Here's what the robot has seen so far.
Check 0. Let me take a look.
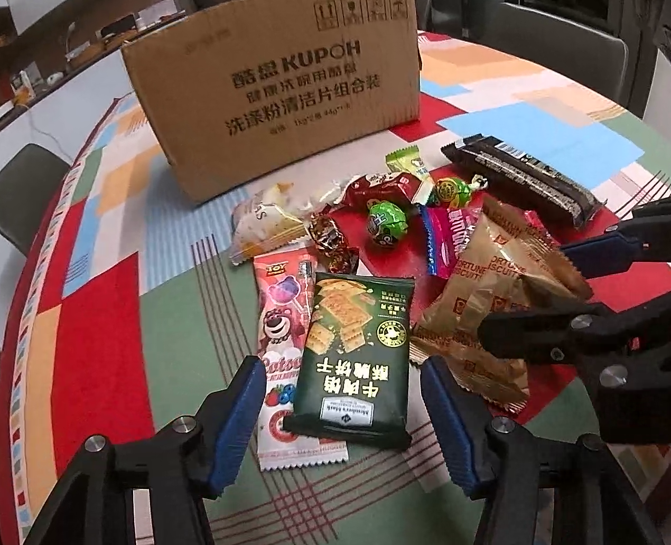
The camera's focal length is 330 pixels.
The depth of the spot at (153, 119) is 19 centimetres.
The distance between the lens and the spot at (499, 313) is 11 centimetres.
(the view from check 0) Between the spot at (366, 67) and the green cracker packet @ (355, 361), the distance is 23 centimetres.
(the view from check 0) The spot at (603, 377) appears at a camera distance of 5 centimetres.
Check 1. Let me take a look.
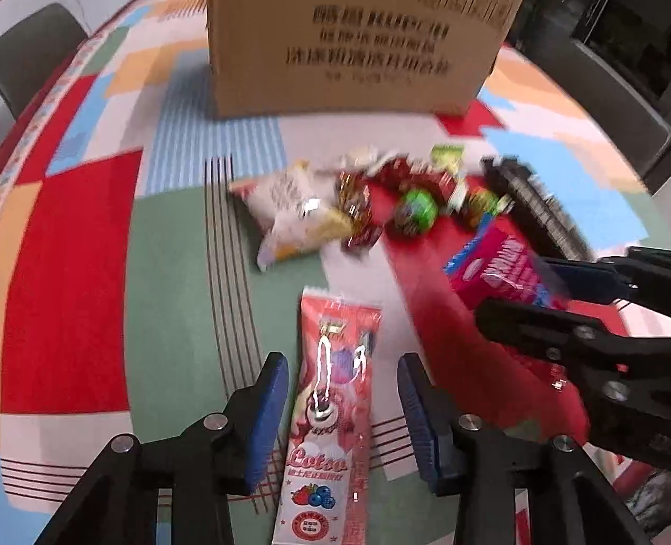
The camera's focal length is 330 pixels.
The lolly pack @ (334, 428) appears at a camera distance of 13 centimetres.
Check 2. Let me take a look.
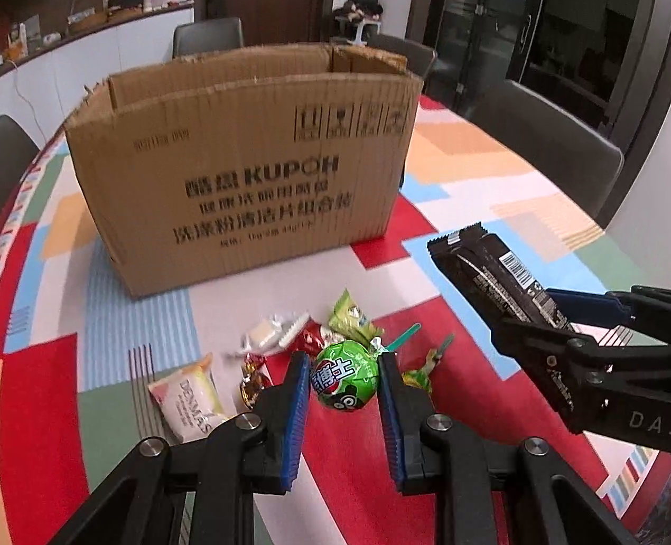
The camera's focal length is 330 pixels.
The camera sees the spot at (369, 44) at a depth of 91 centimetres.
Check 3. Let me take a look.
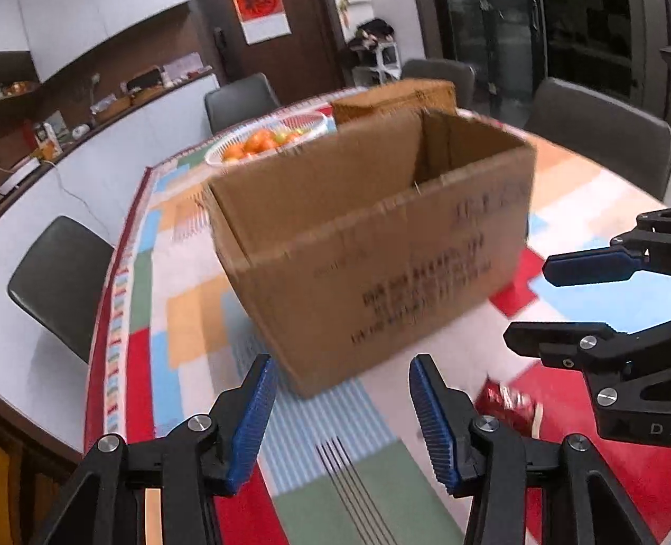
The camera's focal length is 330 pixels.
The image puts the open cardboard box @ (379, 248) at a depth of 19 centimetres.
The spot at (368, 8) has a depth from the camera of 185 centimetres.
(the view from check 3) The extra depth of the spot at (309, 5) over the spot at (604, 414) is 179 centimetres.
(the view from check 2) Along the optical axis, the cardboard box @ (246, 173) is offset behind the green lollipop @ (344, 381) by 9 centimetres.
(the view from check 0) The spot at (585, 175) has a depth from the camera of 21 centimetres.
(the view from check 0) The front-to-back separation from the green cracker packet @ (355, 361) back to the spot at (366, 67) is 9 centimetres.
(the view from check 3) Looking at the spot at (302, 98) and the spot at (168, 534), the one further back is the spot at (302, 98).
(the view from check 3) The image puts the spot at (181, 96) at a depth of 156 centimetres.
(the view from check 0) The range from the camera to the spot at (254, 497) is 12 centimetres.
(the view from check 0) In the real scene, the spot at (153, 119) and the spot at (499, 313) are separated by 24 centimetres, point to point.
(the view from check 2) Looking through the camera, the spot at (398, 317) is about 24 centimetres away.
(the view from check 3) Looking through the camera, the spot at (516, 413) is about 19 centimetres away.
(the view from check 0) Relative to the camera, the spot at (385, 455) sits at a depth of 12 centimetres.
